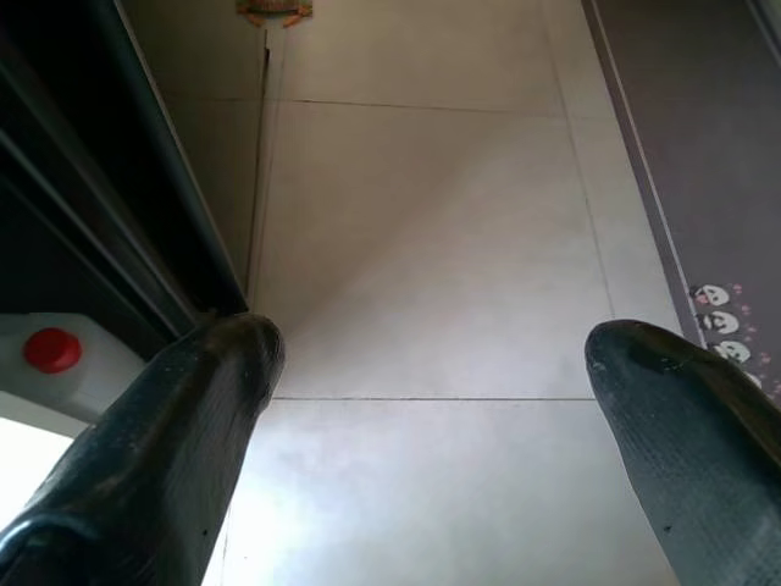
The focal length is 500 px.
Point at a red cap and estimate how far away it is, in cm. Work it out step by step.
Location: (55, 353)
Edges: (28, 338), (77, 363)
Apparent span = √((77 - 28)² + (363 - 338)²) = 55 px
Actual span ≈ 4.8 cm
Distance = focal length × actual span / apparent span = 500 × 4.8 / 55 = 43.6 cm
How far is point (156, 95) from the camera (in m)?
0.339
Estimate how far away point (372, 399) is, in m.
0.743
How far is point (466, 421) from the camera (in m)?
0.741
